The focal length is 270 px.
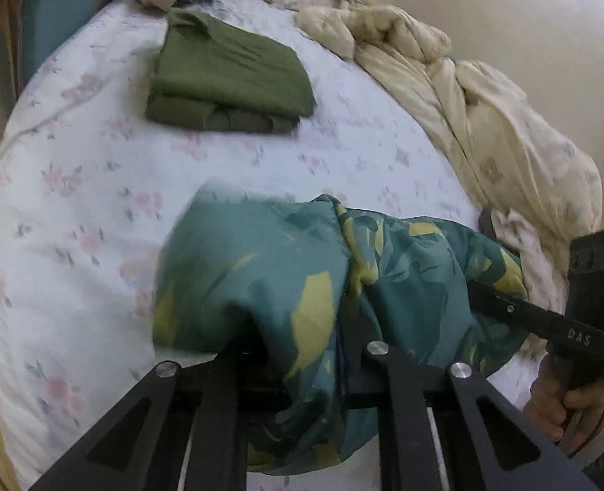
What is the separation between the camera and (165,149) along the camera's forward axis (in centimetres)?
28.0

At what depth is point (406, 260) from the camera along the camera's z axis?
5.30 inches

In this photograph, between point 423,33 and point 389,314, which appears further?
point 423,33

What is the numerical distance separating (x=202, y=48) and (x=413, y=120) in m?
0.611

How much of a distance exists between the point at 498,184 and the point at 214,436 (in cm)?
74.4

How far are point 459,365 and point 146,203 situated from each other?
276 millimetres

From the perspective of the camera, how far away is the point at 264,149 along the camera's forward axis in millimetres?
359

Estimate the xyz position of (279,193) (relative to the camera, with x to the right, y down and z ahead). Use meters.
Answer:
(-0.028, -0.064, 0.332)

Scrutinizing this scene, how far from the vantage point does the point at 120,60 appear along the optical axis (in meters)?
0.286

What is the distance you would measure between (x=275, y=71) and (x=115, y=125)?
10.03 inches

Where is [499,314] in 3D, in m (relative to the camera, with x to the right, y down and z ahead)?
(0.140, 0.052, 0.155)

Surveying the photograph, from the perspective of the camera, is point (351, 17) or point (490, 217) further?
point (351, 17)

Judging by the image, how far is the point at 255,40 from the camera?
1.185 ft

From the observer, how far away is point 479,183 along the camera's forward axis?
590mm

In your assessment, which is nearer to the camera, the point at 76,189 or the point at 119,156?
the point at 76,189

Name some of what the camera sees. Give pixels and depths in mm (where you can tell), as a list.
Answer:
- bed (88, 189): 208 mm
- pants (274, 277)
- cream quilt (488, 118): 552 mm
- folded green garment (226, 78): 310 mm

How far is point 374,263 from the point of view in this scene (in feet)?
0.402

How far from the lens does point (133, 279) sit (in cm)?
20.0
